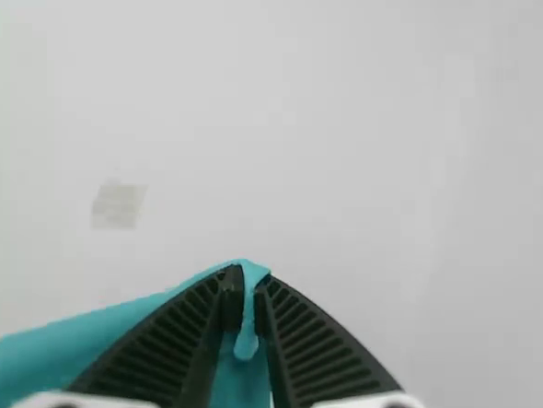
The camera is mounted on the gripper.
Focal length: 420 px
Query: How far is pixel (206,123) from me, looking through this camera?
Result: 20.8 in
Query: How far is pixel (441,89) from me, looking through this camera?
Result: 19.0 in
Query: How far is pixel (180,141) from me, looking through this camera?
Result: 21.2 in
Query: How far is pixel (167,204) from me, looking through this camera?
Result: 22.1 in
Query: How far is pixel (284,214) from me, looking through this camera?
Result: 20.5 in
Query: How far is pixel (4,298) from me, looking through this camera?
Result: 20.8 in
